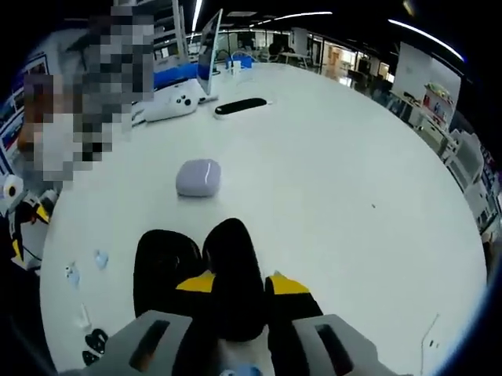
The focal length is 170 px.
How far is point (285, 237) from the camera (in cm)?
15.0
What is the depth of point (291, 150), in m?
0.230
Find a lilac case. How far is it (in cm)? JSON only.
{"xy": [198, 179], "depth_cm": 17.0}
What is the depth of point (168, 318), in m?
0.052
